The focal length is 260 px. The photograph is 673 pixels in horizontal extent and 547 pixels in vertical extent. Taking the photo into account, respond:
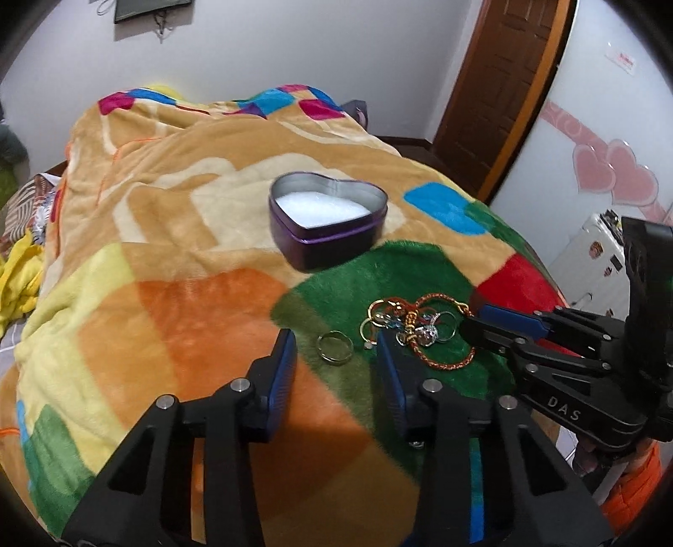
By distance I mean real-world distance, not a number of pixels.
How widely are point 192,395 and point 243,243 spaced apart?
5.18 inches

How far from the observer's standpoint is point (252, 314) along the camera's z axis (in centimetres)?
14.5

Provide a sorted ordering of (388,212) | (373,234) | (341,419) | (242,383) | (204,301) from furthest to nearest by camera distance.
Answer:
(388,212) > (373,234) > (204,301) > (341,419) > (242,383)

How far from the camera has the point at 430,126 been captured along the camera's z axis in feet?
6.29

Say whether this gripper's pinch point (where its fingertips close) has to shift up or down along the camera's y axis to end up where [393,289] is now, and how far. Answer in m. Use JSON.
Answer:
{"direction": "up", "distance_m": 0.022}

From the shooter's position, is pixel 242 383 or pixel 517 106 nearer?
pixel 242 383

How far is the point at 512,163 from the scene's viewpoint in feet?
3.00

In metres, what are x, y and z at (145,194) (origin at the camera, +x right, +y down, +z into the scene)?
(-0.187, -0.075, 0.193)

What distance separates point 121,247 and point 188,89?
1366 millimetres

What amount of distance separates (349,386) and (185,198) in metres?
0.21

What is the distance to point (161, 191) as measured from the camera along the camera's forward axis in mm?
203

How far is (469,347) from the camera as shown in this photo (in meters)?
0.16

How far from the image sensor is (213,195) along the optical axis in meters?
0.22

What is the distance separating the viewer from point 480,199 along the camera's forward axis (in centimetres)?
110.8

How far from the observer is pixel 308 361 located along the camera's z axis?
0.433ft

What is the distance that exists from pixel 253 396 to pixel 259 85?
1541mm

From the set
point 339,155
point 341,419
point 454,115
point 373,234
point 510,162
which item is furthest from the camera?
point 454,115

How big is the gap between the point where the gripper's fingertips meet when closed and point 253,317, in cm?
4.9

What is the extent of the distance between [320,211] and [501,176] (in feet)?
3.82

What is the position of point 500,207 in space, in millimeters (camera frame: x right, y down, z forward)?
(800, -314, 1059)

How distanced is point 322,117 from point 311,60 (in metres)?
0.93

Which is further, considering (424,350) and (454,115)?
(454,115)

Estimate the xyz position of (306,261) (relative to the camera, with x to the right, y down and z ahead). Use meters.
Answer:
(-0.021, -0.007, 0.178)

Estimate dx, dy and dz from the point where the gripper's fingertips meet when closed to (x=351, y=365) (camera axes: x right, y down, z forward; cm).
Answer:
(0.9, 1.9, 1.0)

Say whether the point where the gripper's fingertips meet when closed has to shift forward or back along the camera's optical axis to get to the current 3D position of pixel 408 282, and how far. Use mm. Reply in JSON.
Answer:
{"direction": "forward", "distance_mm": 57}

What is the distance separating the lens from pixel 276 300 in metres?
0.16
